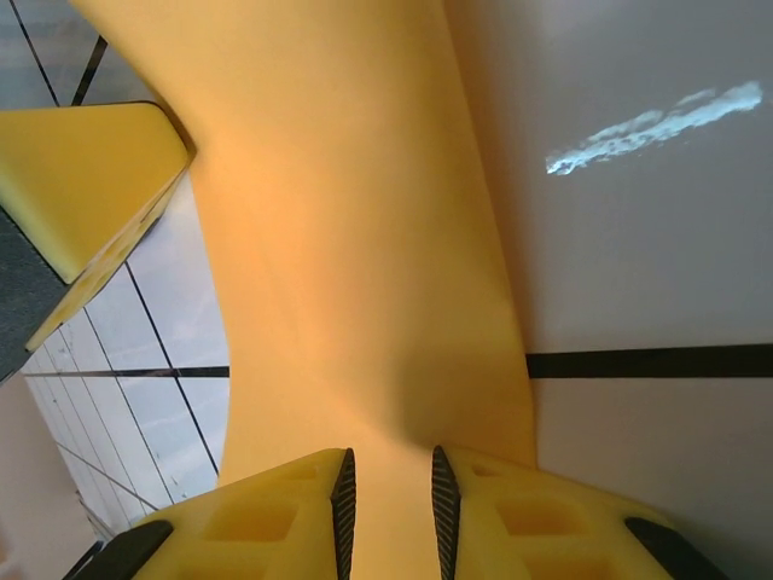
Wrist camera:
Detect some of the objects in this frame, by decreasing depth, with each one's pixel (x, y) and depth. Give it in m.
- yellow and gray block: [80, 187]; 0.096 m
- orange sheet: [348, 225]; 0.087 m

